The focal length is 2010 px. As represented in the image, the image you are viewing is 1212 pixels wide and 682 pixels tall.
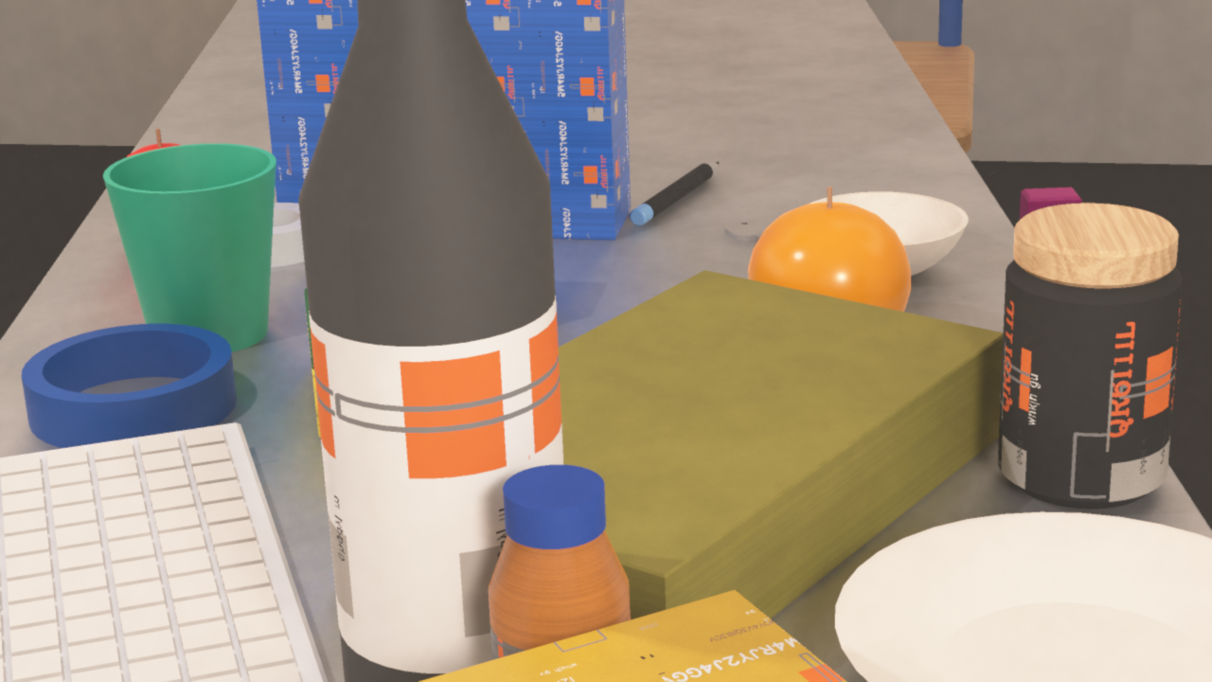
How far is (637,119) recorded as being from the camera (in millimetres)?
1360

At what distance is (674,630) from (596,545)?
34 millimetres

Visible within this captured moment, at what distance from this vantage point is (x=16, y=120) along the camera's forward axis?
152.27 inches

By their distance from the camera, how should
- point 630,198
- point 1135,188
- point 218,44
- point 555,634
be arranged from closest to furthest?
point 555,634
point 630,198
point 218,44
point 1135,188

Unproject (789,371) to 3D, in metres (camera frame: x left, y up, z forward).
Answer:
(-0.075, -0.013, 0.821)

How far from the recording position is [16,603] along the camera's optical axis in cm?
73.0

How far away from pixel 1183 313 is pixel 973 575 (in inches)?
87.94

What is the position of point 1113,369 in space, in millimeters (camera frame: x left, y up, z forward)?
(-195, -11, 775)

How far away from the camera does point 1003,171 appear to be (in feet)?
11.491

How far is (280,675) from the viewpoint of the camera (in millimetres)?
674

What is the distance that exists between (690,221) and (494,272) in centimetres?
57.9

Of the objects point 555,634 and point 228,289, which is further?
point 228,289

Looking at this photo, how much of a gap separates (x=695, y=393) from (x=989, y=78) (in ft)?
9.253

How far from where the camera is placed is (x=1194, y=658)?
68.9 centimetres

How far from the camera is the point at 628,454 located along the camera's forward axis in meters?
0.753

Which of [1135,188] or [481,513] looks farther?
[1135,188]

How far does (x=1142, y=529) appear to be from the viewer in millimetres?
742
